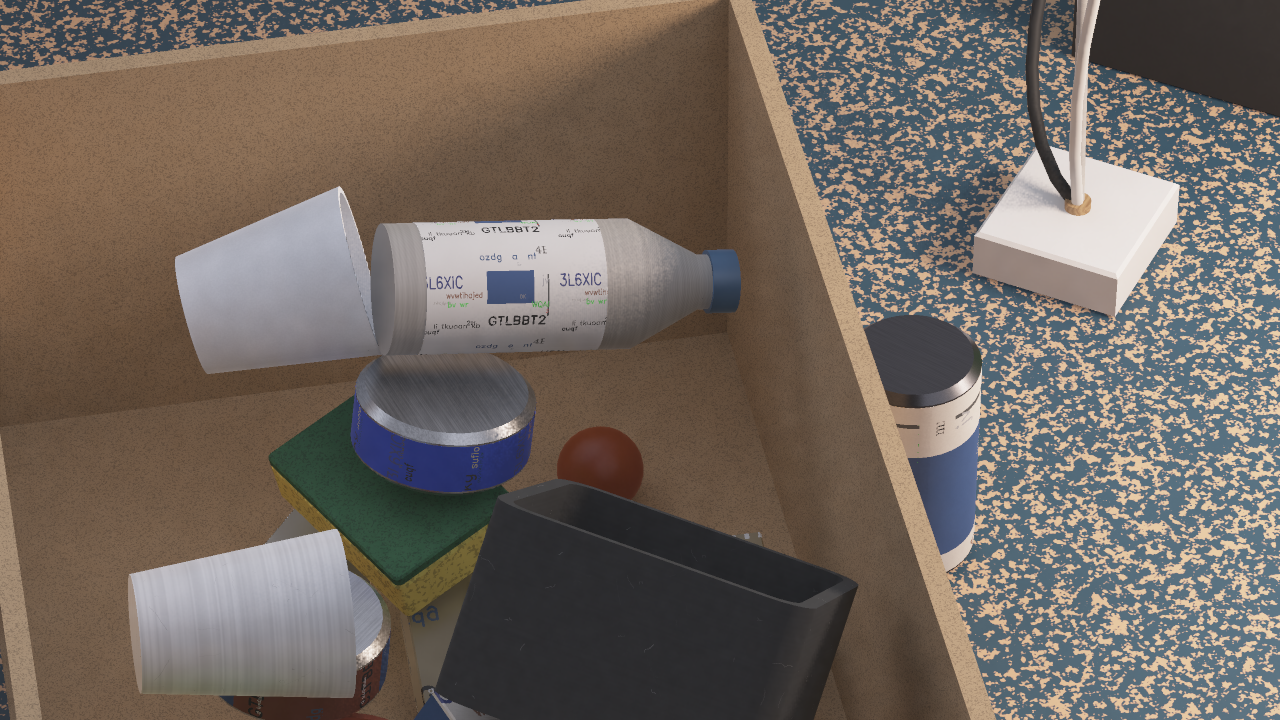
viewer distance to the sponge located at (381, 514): 245 cm
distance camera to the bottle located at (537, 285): 242 cm
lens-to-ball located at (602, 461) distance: 256 cm
